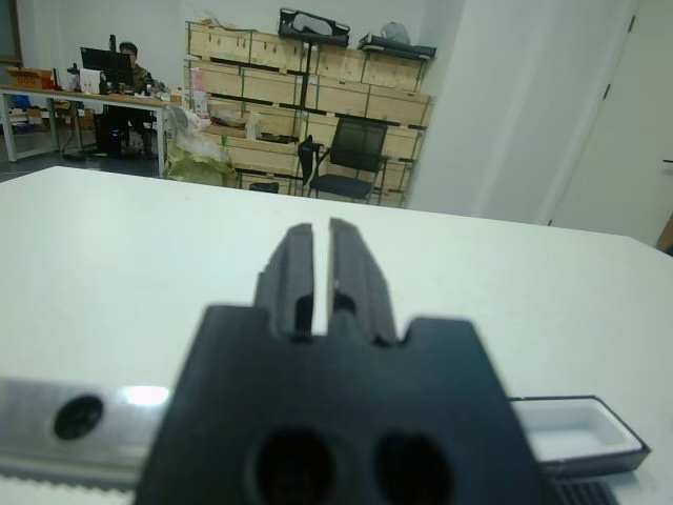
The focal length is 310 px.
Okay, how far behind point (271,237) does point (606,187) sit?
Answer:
Around 1.63 meters deeper.
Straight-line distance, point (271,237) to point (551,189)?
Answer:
I get 2.92 meters.
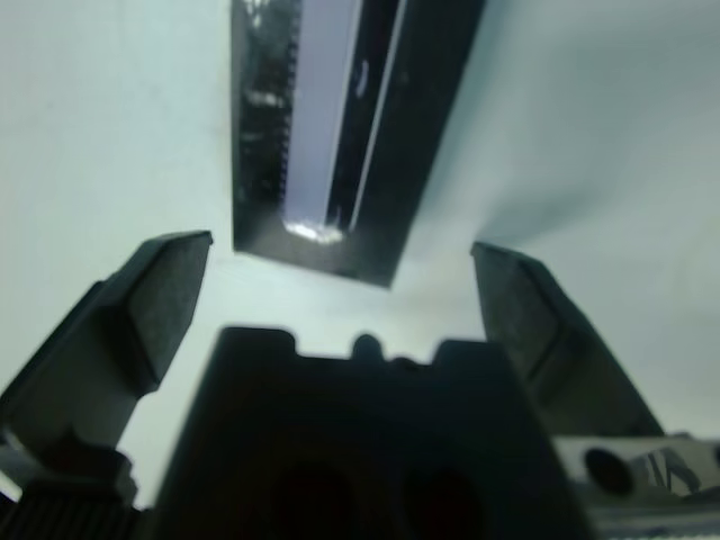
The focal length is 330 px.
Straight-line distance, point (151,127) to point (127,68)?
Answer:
I get 0.02 meters.
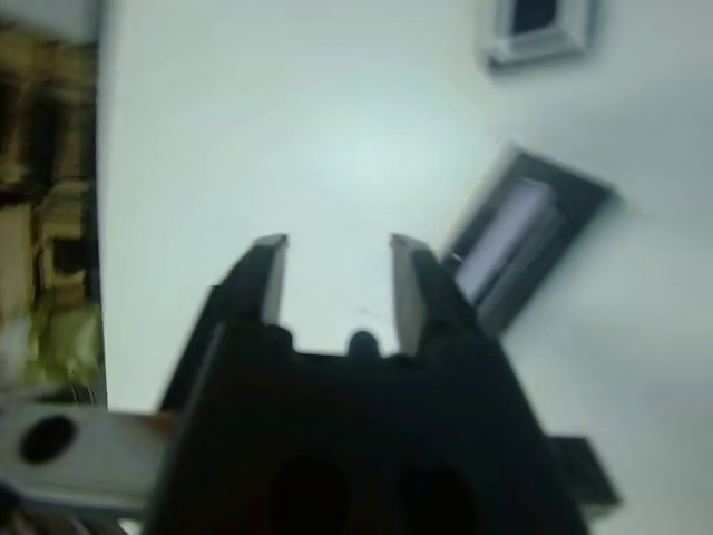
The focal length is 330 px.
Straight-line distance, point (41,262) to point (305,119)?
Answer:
I get 2.16 meters.
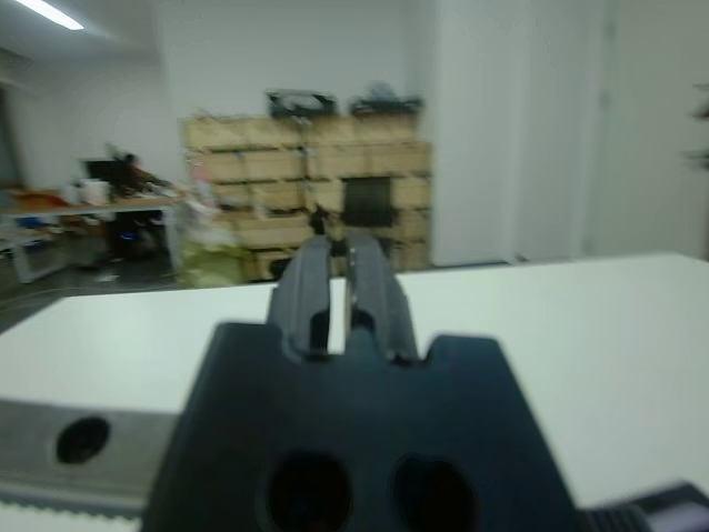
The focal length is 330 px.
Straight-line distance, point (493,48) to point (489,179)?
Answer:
I get 0.93 meters.
